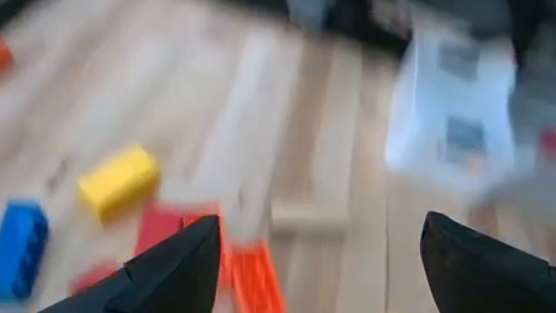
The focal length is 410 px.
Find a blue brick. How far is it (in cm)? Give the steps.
Position in the image: (19, 244)
Edges: (0, 302), (31, 201)
Size in the image = √((31 − 0)² + (302 − 201)²) = 106 px
Actual size ≈ 6.9 cm
Distance = focal length × actual size / size in the image = 410 × 6.9 / 106 = 26.7 cm
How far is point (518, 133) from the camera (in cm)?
58.0
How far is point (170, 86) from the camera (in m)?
0.453
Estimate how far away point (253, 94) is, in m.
0.481
